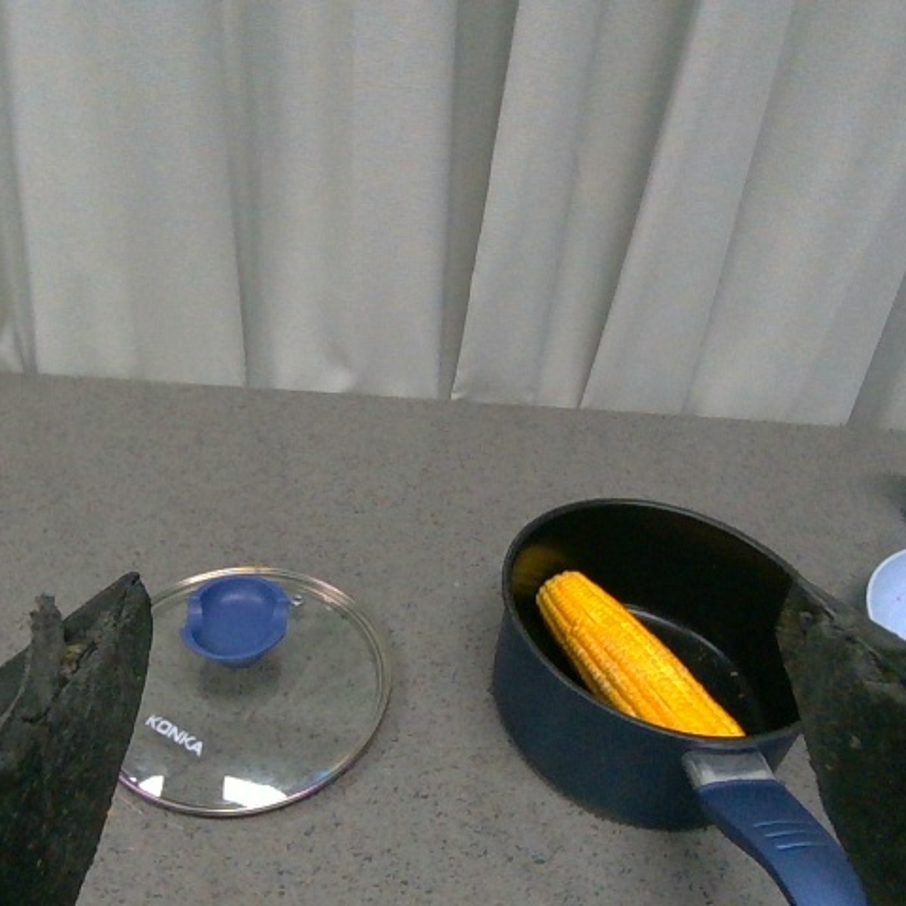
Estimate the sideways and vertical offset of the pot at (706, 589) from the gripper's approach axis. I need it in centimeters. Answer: Move the gripper 18.1cm to the right and 22.3cm down.
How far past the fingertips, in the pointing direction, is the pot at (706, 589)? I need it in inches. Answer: Around 10.8in to go.
